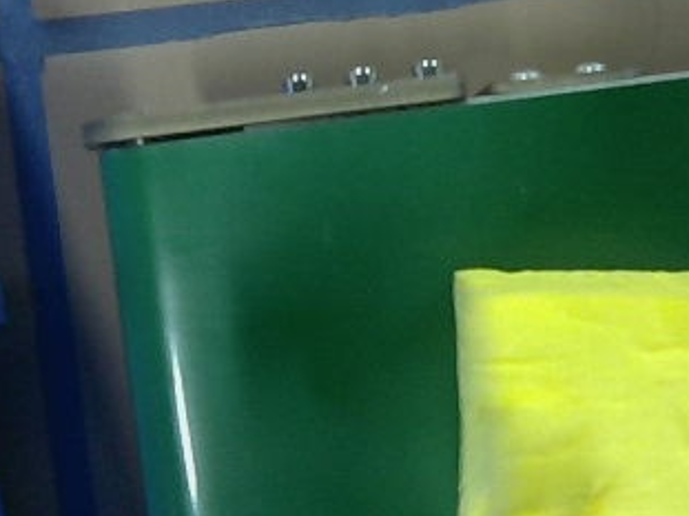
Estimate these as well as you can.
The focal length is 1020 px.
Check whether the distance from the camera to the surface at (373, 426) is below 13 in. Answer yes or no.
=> yes
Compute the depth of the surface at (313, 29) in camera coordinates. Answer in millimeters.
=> 283 mm
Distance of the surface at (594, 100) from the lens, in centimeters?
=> 21.5 cm
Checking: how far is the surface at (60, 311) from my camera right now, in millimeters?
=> 291 mm
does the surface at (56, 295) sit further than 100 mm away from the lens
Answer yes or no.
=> yes
